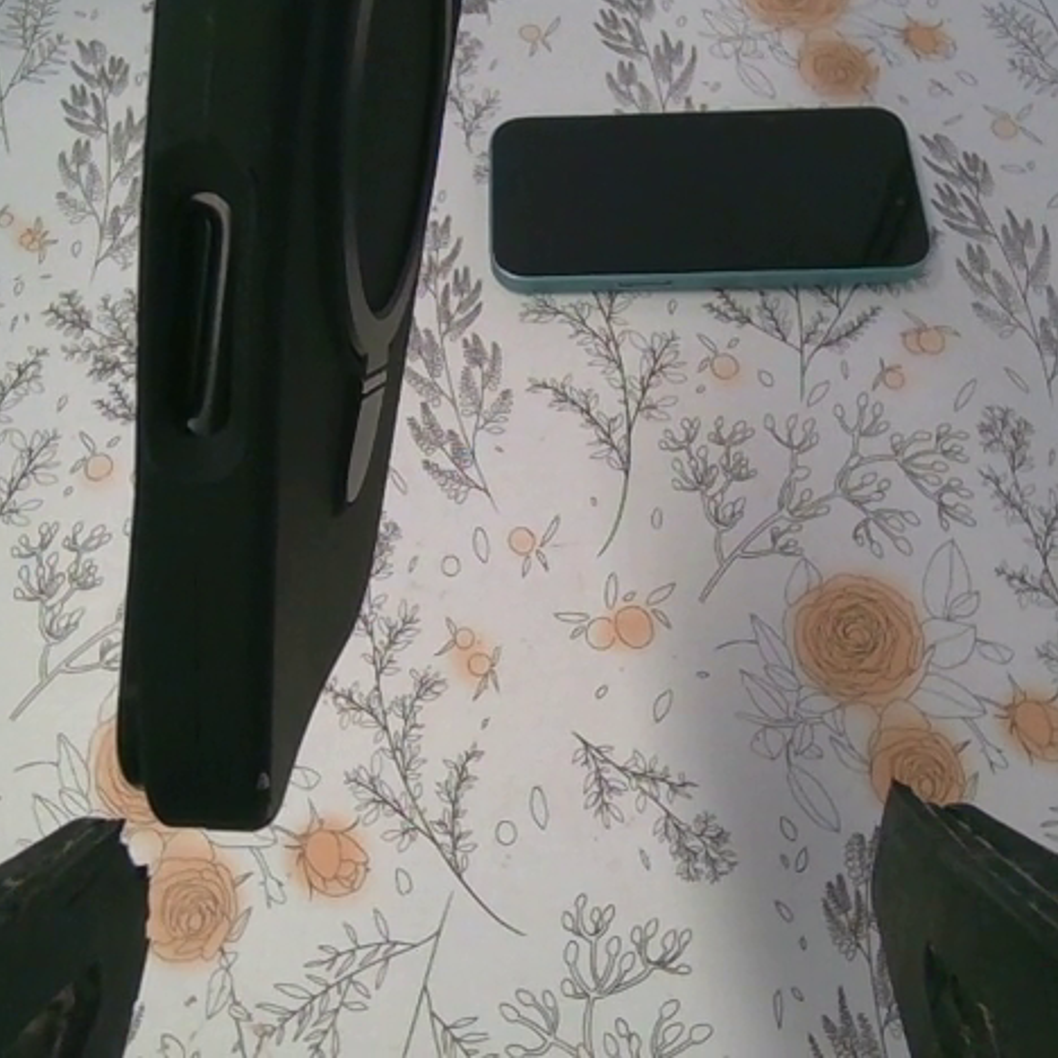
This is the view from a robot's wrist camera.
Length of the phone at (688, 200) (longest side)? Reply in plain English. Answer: It's about 5.7 inches long.
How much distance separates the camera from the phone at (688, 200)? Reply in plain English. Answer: The phone at (688, 200) sits about 13.1 inches away.
